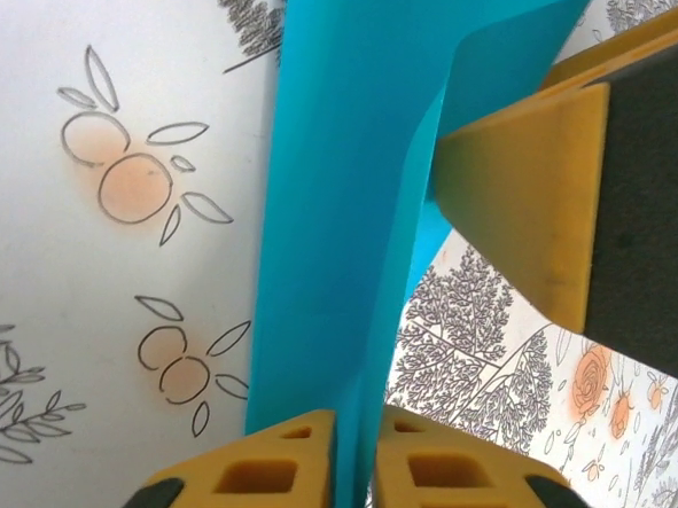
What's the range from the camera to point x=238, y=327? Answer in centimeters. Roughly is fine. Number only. 9
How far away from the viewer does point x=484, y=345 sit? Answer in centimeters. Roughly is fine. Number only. 14
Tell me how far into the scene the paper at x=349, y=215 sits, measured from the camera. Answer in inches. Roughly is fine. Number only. 4
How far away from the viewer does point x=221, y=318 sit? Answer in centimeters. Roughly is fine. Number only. 9
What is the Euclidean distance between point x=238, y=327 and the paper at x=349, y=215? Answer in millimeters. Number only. 34
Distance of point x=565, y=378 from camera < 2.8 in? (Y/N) N
